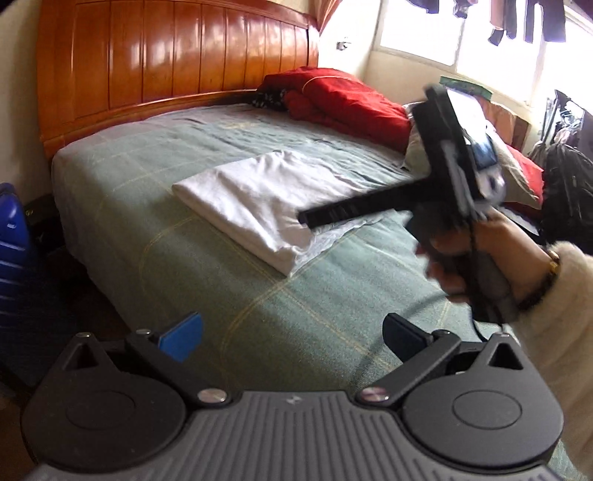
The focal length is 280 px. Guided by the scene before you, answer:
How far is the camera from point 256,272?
29.2cm

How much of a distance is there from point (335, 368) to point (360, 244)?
0.18 m

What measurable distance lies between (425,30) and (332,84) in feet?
6.85

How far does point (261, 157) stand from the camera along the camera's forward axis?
0.47 m

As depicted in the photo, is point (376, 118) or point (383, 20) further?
point (383, 20)

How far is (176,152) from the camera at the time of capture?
1.680 feet

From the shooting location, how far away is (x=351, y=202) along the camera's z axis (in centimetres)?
20.8

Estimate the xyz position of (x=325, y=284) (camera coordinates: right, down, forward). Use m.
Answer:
(0.034, 0.037, 0.293)

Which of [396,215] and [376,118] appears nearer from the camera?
[396,215]

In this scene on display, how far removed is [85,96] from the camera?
1.792ft

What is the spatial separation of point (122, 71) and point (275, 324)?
885 mm

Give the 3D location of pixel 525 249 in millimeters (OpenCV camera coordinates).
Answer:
(167, 0, 148)

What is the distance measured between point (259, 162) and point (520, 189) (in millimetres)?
718

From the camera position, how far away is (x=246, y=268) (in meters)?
0.29

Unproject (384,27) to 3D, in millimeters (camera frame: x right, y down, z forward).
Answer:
(928, -2288, 2047)

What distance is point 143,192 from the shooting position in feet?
1.23

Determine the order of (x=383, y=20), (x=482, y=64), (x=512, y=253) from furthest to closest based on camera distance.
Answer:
1. (x=383, y=20)
2. (x=482, y=64)
3. (x=512, y=253)

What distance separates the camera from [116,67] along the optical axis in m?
0.58

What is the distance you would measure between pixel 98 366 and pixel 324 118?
1.03 m

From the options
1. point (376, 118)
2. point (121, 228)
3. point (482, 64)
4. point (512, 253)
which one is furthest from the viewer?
point (482, 64)

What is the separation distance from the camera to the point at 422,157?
0.69 m

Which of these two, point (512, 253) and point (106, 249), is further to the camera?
point (106, 249)

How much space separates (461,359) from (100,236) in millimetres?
470
